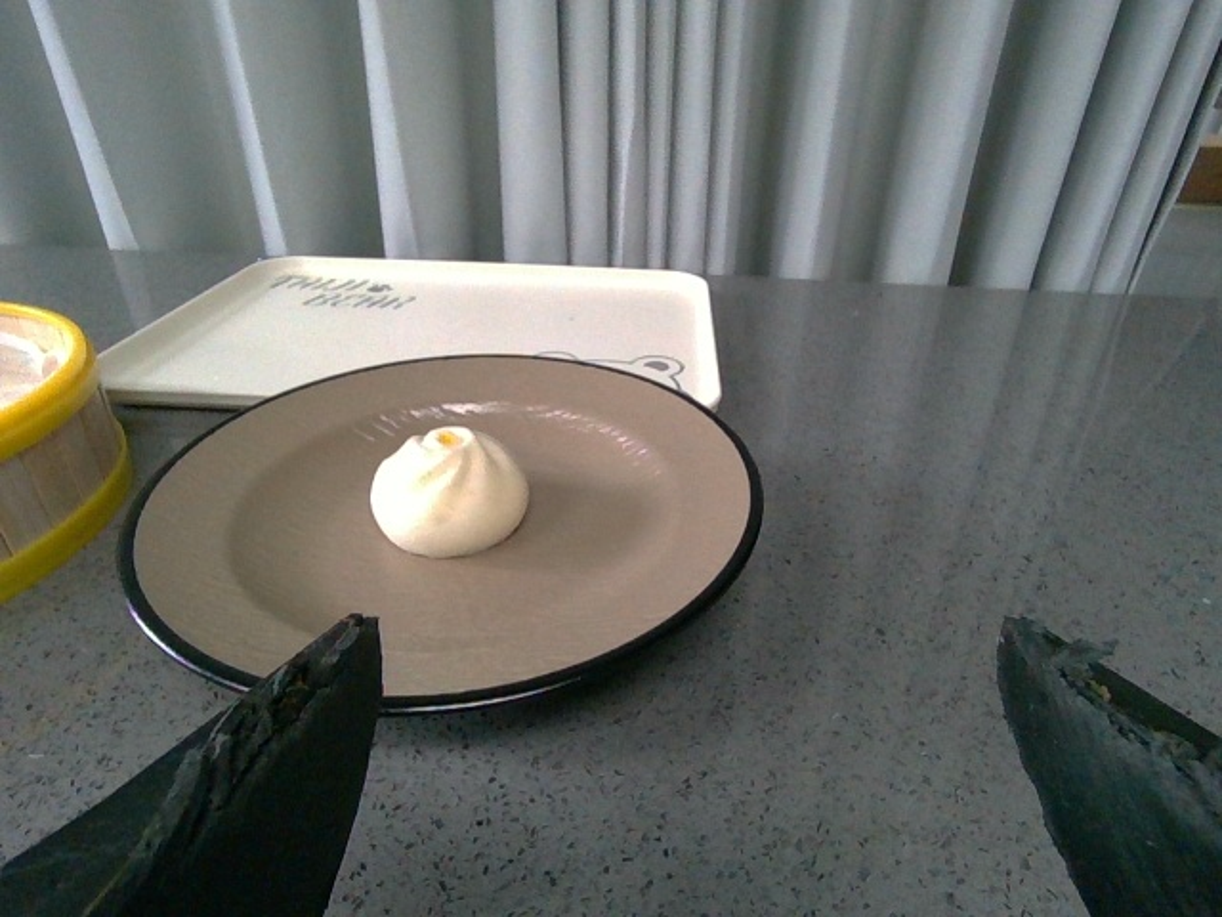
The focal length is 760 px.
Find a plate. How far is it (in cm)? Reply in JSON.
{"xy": [252, 543], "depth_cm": 27.4}
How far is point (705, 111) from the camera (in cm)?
61.3
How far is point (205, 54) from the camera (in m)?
0.653
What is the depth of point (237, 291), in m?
0.609
